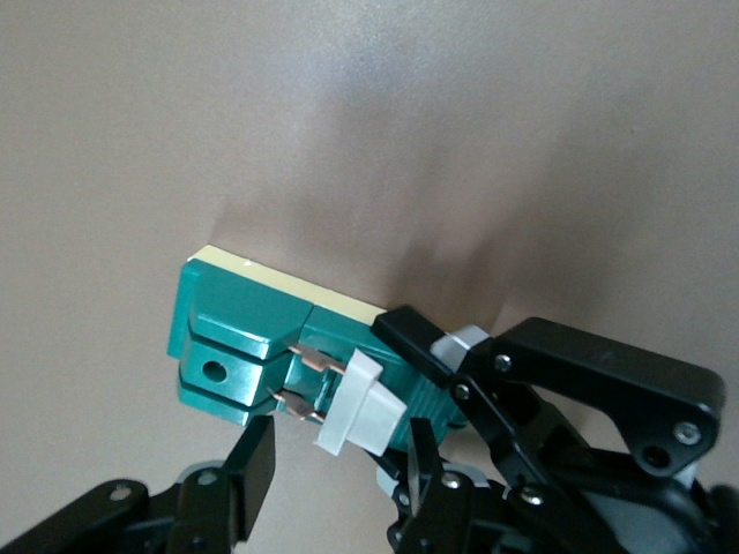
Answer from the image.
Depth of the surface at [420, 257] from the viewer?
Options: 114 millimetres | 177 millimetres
177 millimetres
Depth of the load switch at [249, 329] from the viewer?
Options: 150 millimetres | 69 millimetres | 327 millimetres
150 millimetres
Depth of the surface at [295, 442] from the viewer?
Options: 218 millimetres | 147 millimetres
218 millimetres
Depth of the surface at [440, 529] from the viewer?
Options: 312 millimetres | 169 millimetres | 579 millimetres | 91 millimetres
91 millimetres
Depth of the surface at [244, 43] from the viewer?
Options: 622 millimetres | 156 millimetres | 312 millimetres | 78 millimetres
156 millimetres
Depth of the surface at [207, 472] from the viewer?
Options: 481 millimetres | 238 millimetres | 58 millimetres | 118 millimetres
118 millimetres
